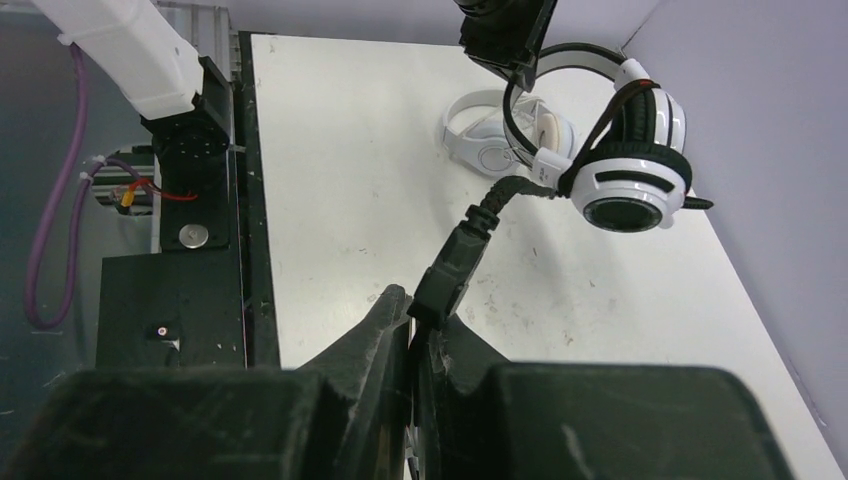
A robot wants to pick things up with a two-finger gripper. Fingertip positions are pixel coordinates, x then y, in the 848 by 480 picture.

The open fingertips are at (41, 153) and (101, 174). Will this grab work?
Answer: Yes

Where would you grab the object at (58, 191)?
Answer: [[57, 163], [90, 169]]

